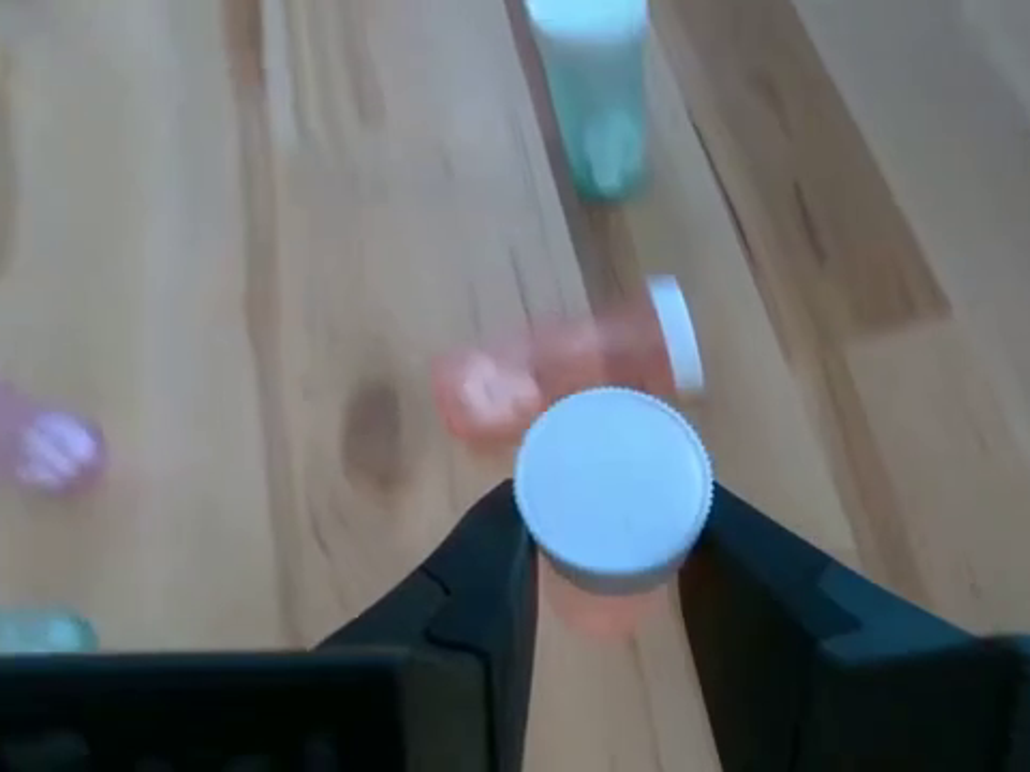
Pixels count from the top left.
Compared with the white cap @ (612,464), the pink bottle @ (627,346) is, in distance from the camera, farther.
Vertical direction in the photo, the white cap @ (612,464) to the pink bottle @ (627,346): up.
